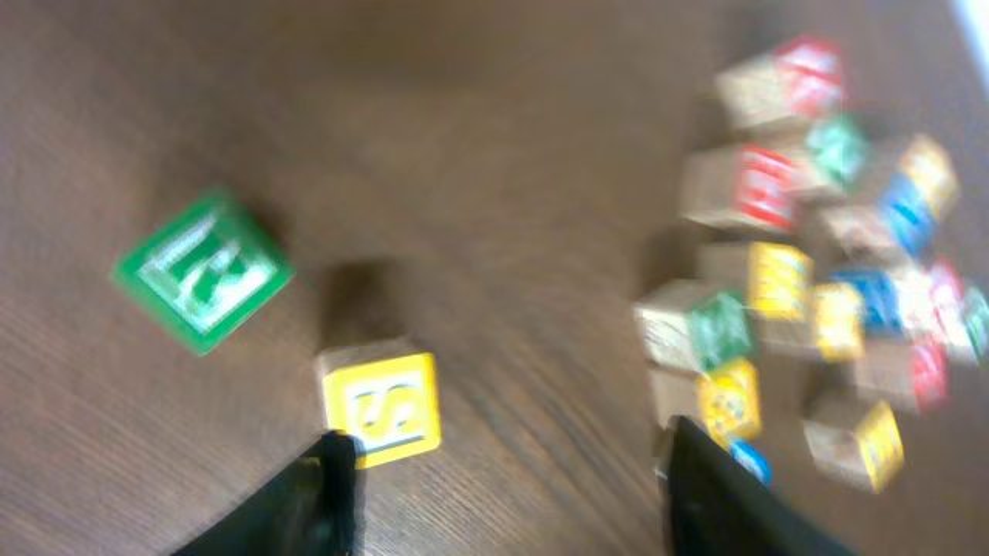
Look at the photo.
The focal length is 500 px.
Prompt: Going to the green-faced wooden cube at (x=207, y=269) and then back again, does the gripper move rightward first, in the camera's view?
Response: no

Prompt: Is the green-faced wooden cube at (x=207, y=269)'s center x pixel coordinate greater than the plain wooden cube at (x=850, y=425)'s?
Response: no

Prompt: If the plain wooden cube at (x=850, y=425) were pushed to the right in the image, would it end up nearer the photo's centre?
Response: no

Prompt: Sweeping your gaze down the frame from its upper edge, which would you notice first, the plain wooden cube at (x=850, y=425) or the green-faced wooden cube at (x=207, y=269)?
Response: the green-faced wooden cube

